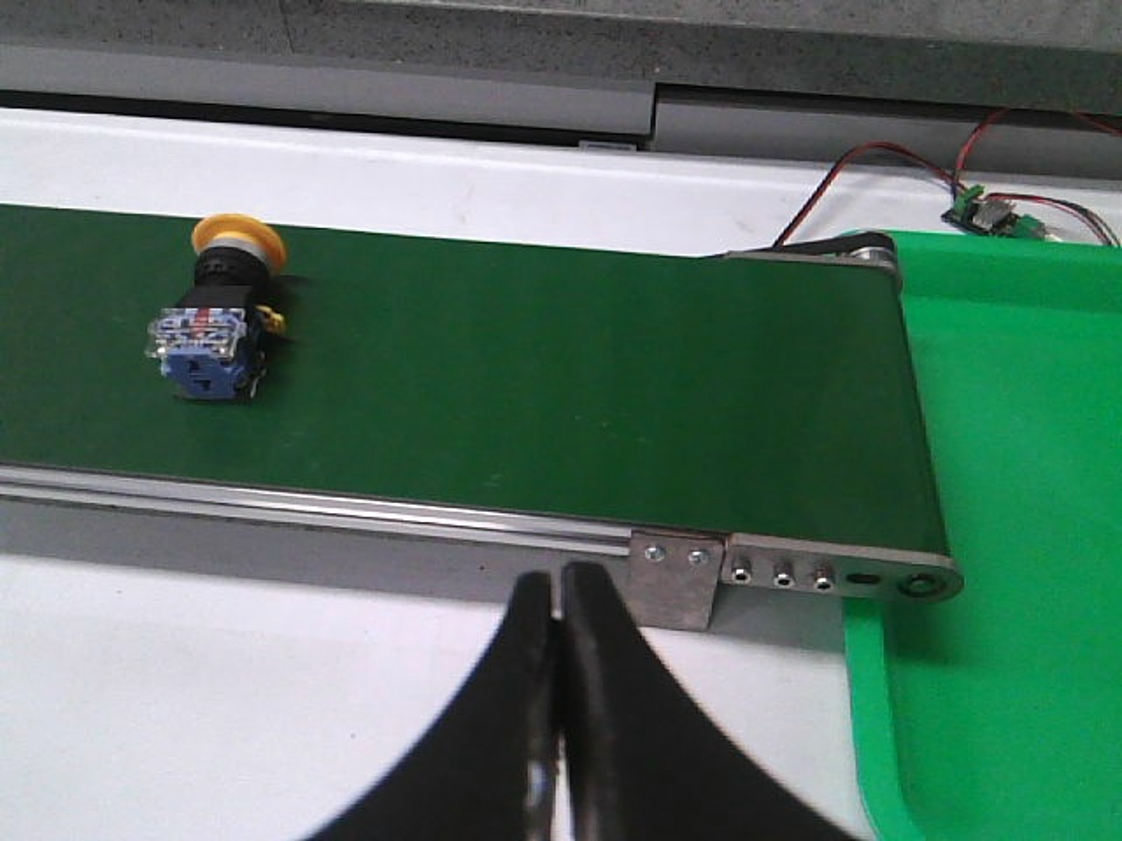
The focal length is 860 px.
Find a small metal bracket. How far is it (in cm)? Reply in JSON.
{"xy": [672, 565], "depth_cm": 31.2}
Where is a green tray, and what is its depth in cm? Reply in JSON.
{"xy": [987, 692], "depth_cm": 33.0}
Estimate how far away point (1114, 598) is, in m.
0.353
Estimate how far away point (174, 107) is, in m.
0.589
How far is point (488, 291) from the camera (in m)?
0.381
